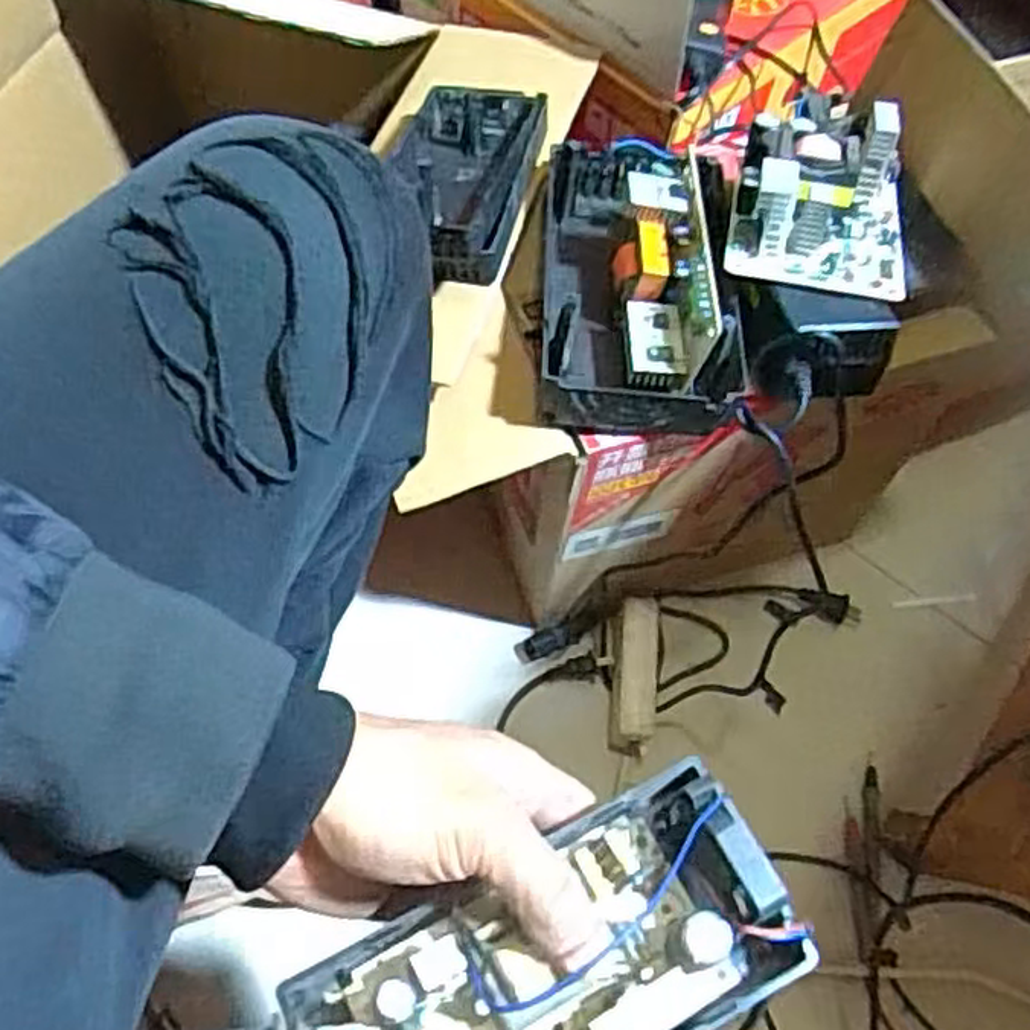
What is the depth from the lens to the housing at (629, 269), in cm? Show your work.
Edge pixels: (640, 140), (640, 434)
Real span parallel to the image plane ≈ 19.3 cm
Span in pixels = 434 − 140 = 294 px
Focal length ≈ 1000 px
Depth = focal length × real span ÷ span in pixels = 1000 × 19.3 ÷ 294 = 65.6 cm
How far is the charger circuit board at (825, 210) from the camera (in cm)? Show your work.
Edge pixels: (813, 92), (813, 291)
Real span parallel to the image plane ≈ 12.9 cm
Span in pixels = 291 − 92 = 199 px
Depth = focal length × real span ÷ span in pixels = 1000 × 12.9 ÷ 199 = 64.8 cm
